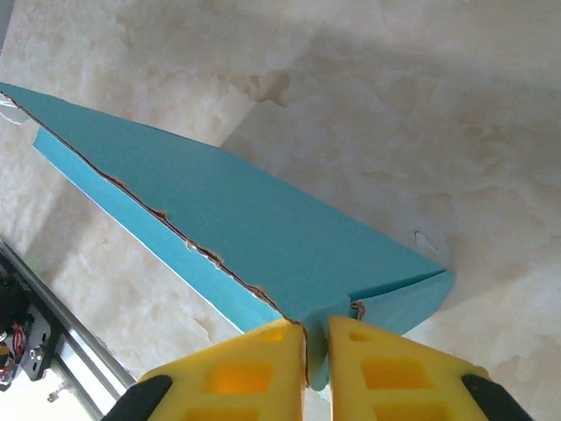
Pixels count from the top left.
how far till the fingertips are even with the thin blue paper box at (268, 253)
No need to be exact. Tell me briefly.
Something like 3 cm.
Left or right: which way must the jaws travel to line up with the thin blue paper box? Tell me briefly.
Going by the photo, left.
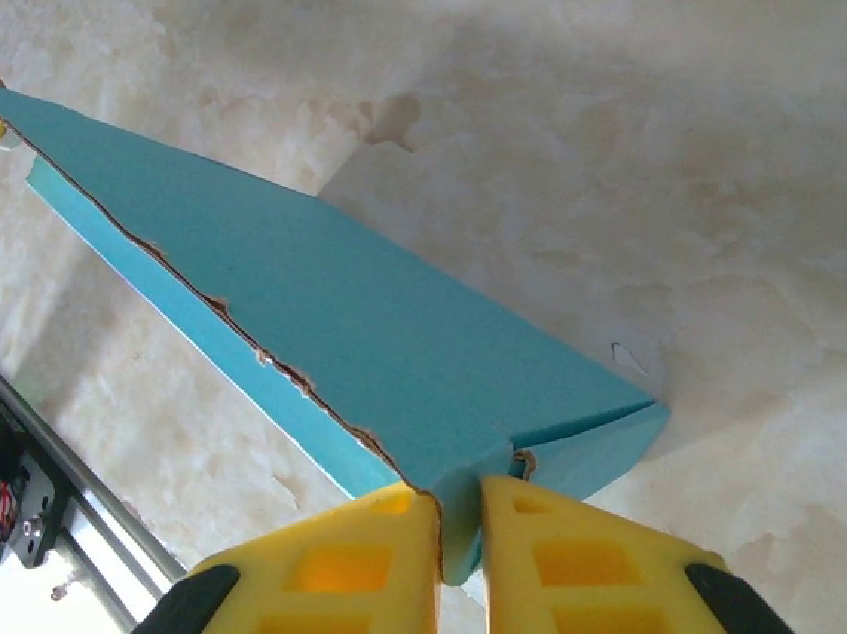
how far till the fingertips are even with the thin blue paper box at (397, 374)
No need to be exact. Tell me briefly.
Something like 3 cm.
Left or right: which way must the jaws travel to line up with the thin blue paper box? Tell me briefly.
Going by the photo, left.
